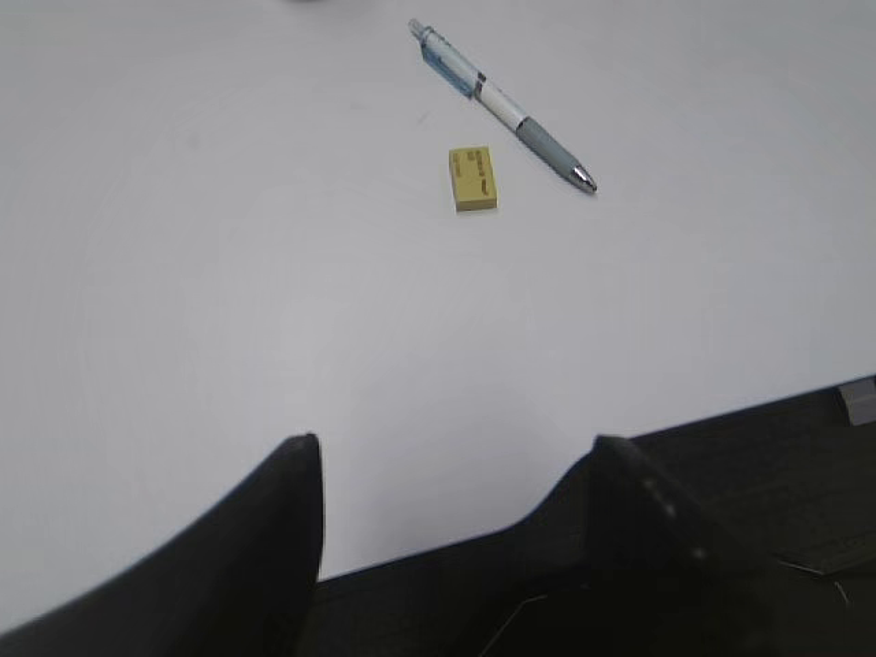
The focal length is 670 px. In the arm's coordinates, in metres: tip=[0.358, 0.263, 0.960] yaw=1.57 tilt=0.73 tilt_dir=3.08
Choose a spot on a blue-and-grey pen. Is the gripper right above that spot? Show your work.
Blue-and-grey pen: at (498, 104)
Spot straight below the gripper: (421, 527)
Gap right in the picture: about 0.040 m
Gap up in the picture: about 0.224 m
Picture right, in the arm's axes = (cos(yaw), sin(yaw)) = (cos(1.57), sin(1.57)) = (0.001, 1.000)
Picture up, in the arm's axes = (-sin(yaw), cos(yaw)) = (-1.000, 0.001)
Move = gap right * picture right + gap up * picture up = 0.040 * (0.001, 1.000) + 0.224 * (-1.000, 0.001) = (-0.224, 0.040) m
Goal = tip + move = (0.358, 0.263) + (-0.224, 0.040) = (0.134, 0.303) m
Distance to move = sqrt((-0.224)^2 + 0.040^2) = 0.228 m
Lined up (within 0.02 m)? 0.228 >= 0.02, so no
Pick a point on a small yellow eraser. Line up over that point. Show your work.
Small yellow eraser: at (472, 181)
Spot straight below the gripper: (421, 527)
Gap right in the picture: about 0.024 m
Gap up in the picture: about 0.173 m
Picture right, in the arm's axes = (cos(yaw), sin(yaw)) = (cos(1.57), sin(1.57)) = (0.001, 1.000)
Picture up, in the arm's axes = (-sin(yaw), cos(yaw)) = (-1.000, 0.001)
Move = gap right * picture right + gap up * picture up = 0.024 * (0.001, 1.000) + 0.173 * (-1.000, 0.001) = (-0.173, 0.024) m
Goal = tip + move = (0.358, 0.263) + (-0.173, 0.024) = (0.185, 0.287) m
Distance to move = sqrt((-0.173)^2 + 0.024^2) = 0.175 m
Lined up to begin with (within 0.02 m)? 0.175 >= 0.02, so no
